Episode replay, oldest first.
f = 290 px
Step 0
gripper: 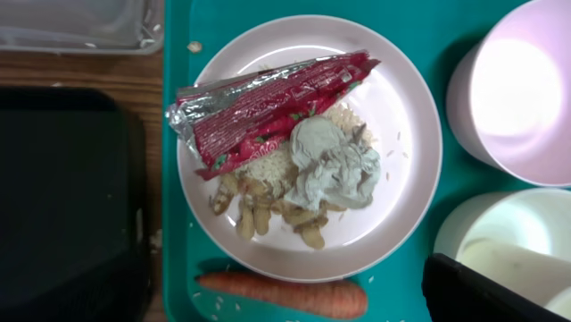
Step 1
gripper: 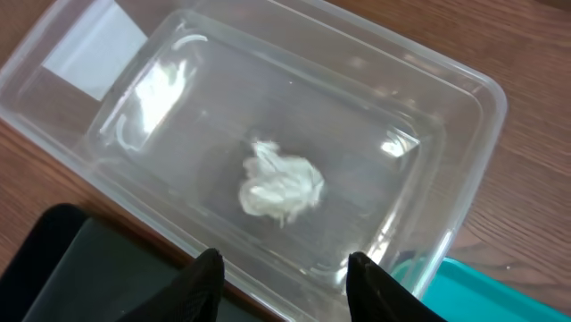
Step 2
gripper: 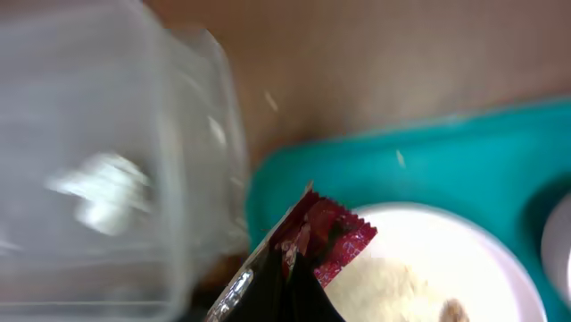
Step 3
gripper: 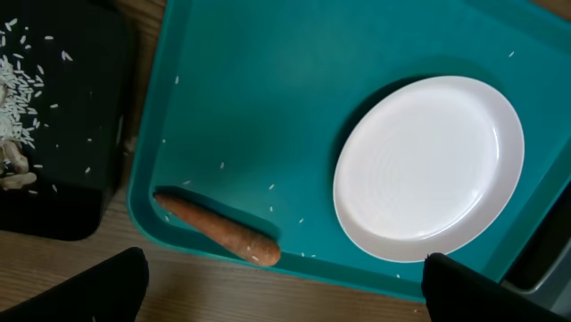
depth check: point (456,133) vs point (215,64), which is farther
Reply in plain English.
I think point (456,133).
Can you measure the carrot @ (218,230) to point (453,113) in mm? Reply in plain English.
242 mm
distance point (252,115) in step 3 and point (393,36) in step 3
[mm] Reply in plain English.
Close to 135 mm.
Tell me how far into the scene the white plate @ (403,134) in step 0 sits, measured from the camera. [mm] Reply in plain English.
221 mm.
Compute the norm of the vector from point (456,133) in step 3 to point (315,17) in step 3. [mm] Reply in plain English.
It's about 171 mm.
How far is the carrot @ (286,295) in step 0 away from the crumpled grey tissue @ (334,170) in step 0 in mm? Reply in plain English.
Roughly 110 mm in a straight line.
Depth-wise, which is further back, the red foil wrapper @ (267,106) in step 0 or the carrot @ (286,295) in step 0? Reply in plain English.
The carrot, it's more distant.
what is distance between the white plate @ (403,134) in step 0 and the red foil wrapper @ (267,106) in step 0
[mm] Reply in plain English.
Best guess: 111 mm.
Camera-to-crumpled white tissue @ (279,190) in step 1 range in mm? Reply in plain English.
254 mm, roughly.
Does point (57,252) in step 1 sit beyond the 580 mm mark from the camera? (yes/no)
No
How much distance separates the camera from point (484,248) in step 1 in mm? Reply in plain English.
It's roughly 251 mm from the lens.
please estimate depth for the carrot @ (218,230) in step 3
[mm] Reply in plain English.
That's 265 mm.
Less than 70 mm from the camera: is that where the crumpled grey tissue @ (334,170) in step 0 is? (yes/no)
No
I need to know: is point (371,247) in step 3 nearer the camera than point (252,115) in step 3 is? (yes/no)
No
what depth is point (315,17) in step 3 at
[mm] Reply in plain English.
Point (315,17) in step 3 sits about 229 mm away.
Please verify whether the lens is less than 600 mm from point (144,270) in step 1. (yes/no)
Yes
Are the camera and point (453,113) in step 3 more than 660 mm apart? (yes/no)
No
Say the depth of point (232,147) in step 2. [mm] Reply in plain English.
Maybe 251 mm.
